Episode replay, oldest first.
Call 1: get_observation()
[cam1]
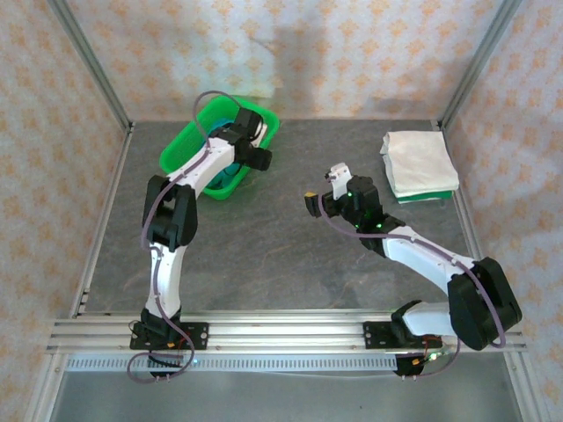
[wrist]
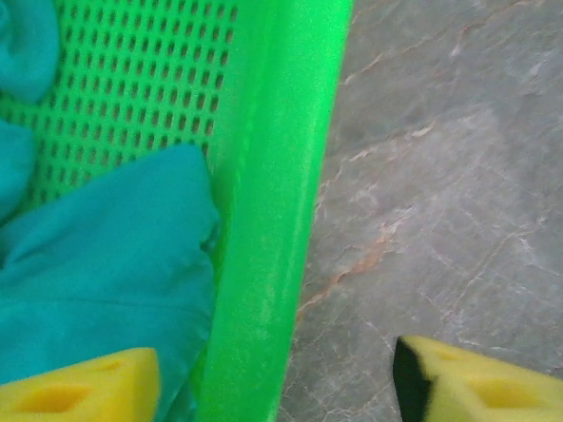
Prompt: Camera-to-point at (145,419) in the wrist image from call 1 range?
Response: 8.3 cm.

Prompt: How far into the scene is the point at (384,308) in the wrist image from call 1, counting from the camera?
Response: 17.5 cm.

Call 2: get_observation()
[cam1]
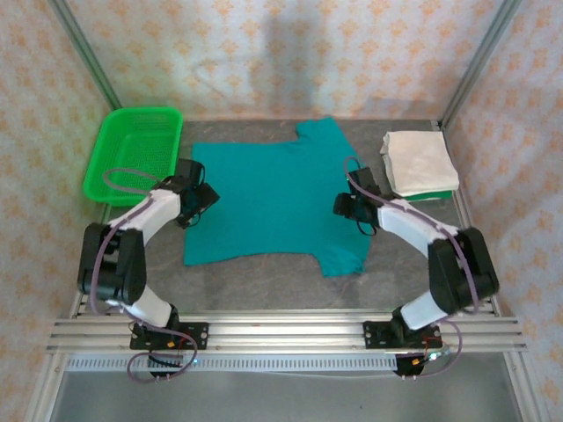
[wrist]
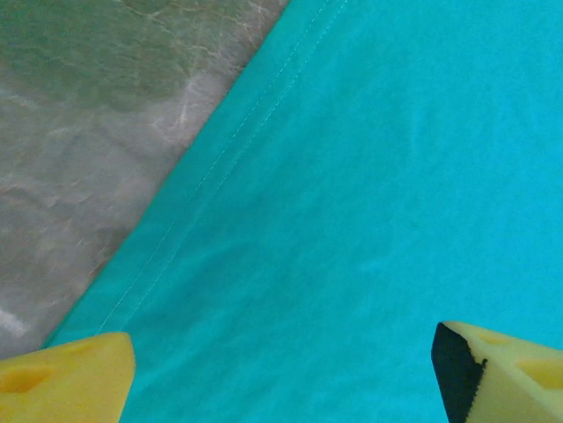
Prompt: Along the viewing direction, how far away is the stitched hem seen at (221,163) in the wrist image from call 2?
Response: 13.4 cm.

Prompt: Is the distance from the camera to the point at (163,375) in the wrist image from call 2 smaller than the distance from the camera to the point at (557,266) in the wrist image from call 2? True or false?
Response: True.

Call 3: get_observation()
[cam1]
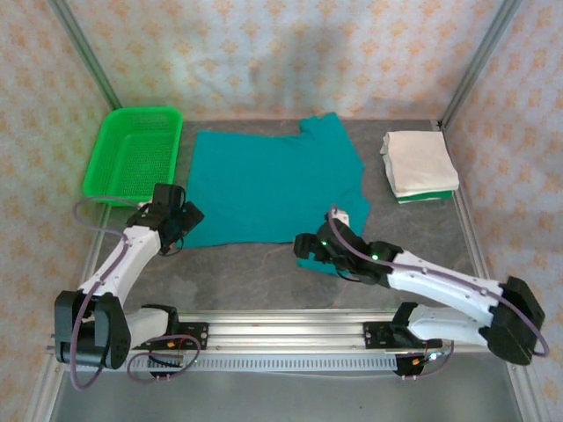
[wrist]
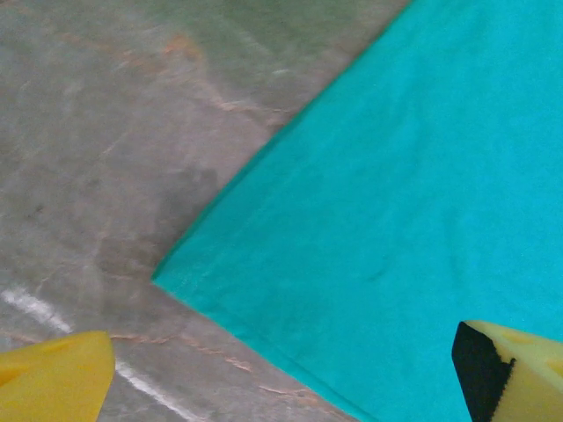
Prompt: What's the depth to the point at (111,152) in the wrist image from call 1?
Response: 17.9 cm.

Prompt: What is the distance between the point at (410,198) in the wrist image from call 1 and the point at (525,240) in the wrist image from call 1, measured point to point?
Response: 5.6 cm.

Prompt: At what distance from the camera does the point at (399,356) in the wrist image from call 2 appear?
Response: 16.4 cm.

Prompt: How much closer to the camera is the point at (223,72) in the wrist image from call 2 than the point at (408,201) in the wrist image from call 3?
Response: 5.3 cm.

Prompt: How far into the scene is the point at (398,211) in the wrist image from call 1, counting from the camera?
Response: 17.8 cm.

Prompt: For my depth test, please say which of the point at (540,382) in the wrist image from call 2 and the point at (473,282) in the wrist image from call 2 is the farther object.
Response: The point at (473,282) in the wrist image from call 2.

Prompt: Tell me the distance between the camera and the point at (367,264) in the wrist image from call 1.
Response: 17.6 cm.

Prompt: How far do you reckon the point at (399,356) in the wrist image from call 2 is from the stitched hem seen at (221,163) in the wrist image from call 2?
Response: 12.2 cm.

